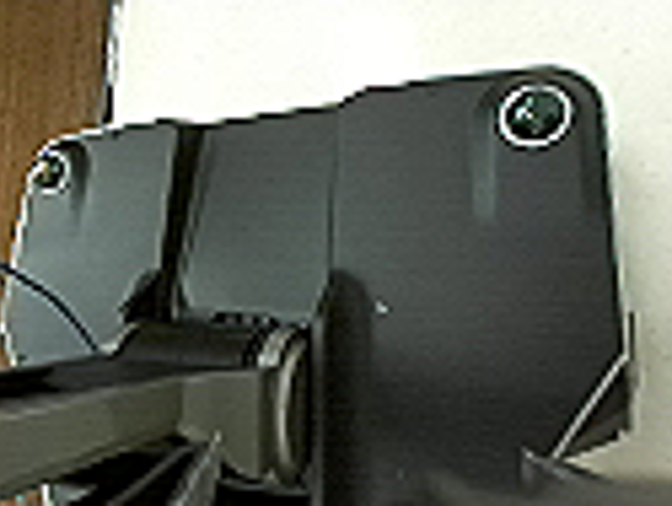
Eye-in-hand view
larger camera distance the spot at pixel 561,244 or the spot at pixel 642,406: the spot at pixel 642,406
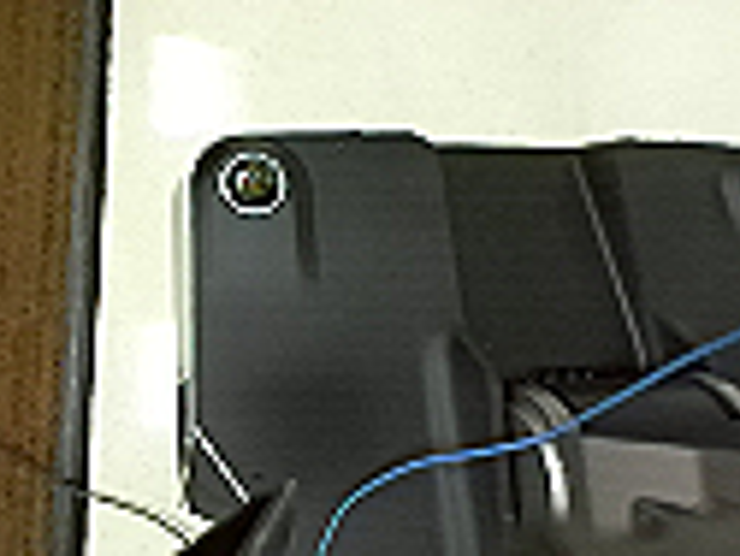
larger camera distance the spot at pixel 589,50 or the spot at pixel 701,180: the spot at pixel 589,50
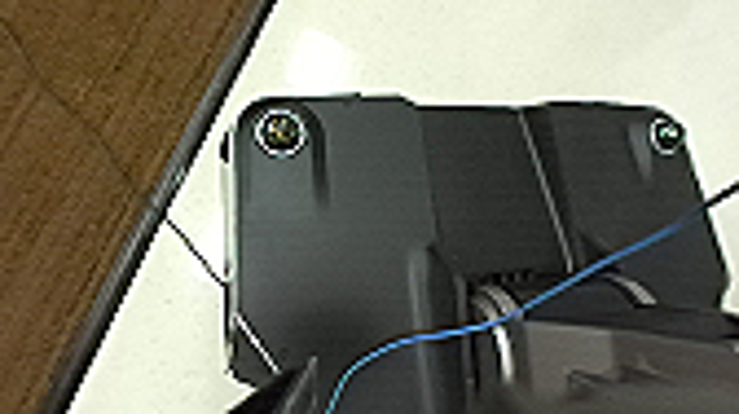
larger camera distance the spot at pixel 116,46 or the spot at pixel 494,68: the spot at pixel 494,68
